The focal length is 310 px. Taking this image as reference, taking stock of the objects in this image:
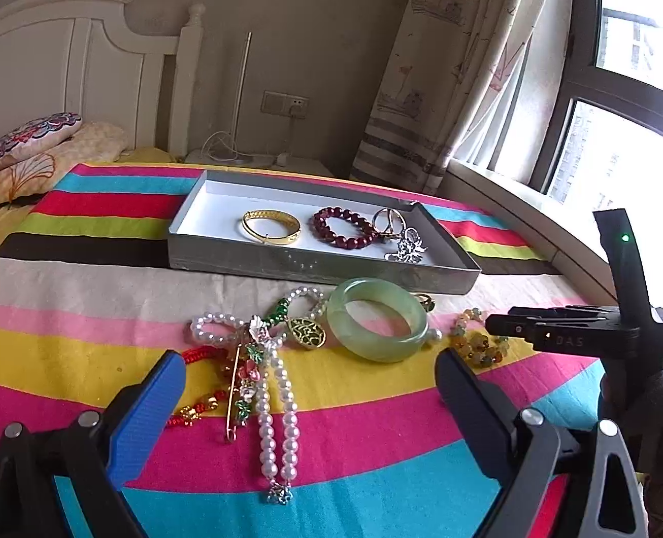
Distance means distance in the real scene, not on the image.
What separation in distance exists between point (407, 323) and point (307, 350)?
0.092 meters

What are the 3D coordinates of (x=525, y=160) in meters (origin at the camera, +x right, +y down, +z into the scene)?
(0.677, -0.370, 0.886)

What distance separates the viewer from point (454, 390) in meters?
0.095

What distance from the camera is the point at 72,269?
0.196 metres

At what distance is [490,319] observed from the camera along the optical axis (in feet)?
0.821

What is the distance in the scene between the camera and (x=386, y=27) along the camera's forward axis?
966 millimetres

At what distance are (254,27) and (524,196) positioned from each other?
3.403ft

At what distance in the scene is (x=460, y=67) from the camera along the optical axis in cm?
71.2

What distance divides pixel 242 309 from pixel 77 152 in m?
0.852

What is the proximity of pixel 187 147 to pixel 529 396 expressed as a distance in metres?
1.213

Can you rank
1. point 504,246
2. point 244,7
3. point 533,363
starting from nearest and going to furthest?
point 533,363, point 504,246, point 244,7

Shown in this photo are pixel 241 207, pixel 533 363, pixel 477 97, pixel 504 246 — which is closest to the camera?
pixel 533 363

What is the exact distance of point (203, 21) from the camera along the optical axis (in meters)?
0.785

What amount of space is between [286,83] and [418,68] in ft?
1.634

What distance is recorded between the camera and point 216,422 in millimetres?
143

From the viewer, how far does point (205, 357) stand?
0.570 feet

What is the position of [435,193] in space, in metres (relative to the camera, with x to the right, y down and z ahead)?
(0.286, -0.203, 0.803)

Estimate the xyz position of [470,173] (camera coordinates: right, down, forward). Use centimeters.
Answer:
(36.1, -24.4, 72.5)

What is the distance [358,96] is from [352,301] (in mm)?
1135

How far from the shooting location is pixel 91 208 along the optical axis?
278 millimetres

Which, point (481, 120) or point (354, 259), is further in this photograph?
point (481, 120)

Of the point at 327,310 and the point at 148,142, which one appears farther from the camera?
the point at 148,142

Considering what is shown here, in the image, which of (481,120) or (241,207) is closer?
(241,207)
